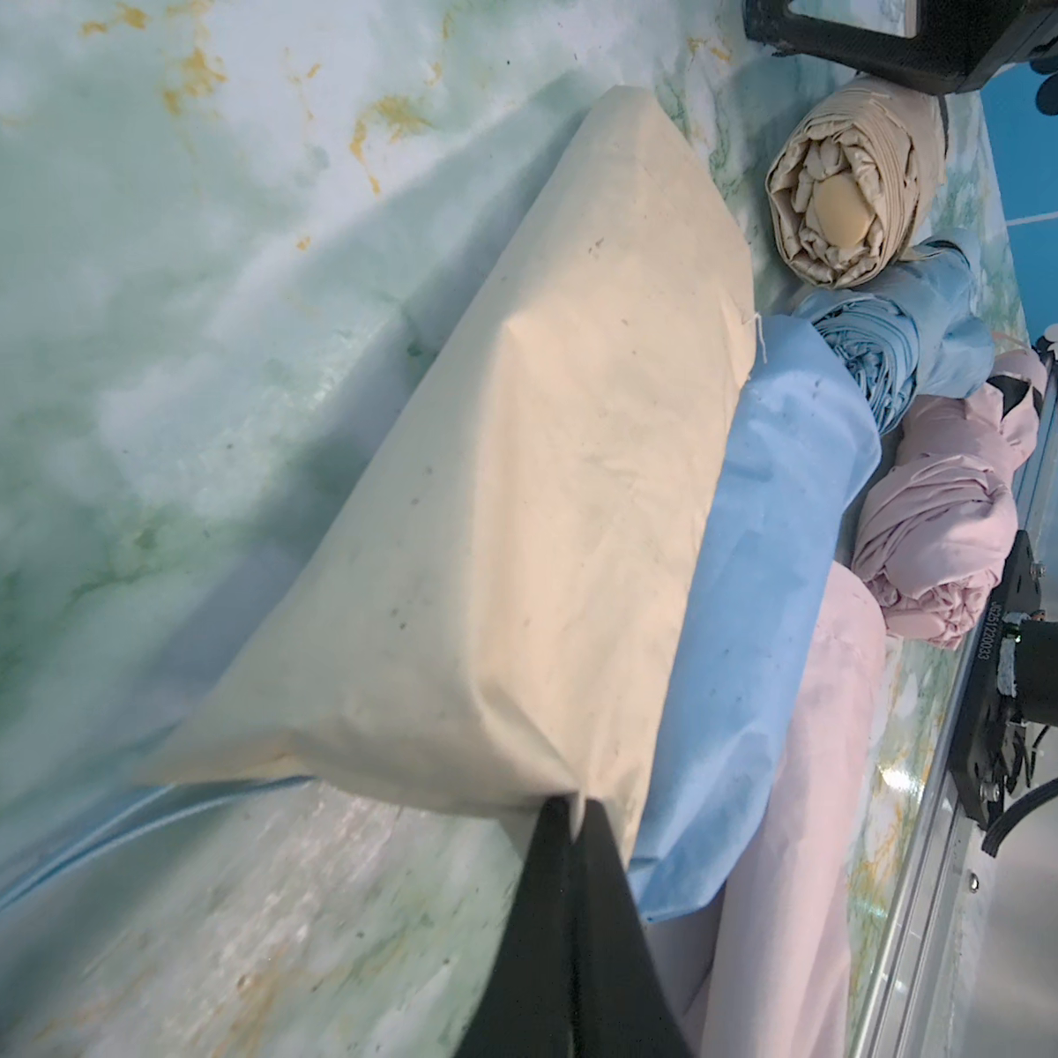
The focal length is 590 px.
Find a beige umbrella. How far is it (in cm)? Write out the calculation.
Location: (840, 194)
Edges: (789, 139), (919, 218)
Size in the image = sqrt((919 - 789)^2 + (218 - 139)^2) = 152 px
True size ≈ 5.8 cm
Depth = focal length * true size / size in the image = 590 * 5.8 / 152 = 22.5 cm
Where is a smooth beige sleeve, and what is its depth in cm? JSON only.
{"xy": [510, 512], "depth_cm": 10.0}
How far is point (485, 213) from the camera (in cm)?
14.6
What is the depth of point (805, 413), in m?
0.18
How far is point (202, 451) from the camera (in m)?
0.10
